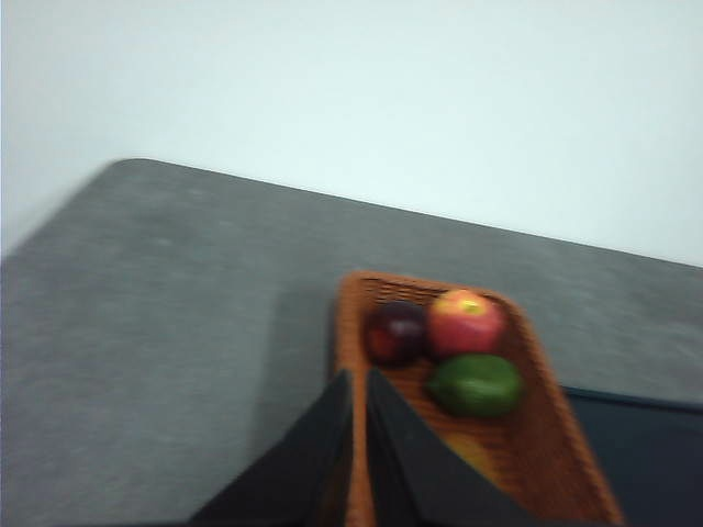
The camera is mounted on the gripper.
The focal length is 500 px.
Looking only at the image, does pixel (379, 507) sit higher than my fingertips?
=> No
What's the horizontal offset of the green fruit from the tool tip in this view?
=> 10.0 cm to the right
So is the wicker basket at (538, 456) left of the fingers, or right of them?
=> Right
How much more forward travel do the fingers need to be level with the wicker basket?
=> Approx. 22.0 cm
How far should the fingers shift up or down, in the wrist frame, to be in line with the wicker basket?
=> 21.6 cm down
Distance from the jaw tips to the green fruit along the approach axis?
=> Approx. 25.6 cm
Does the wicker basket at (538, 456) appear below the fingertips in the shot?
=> Yes
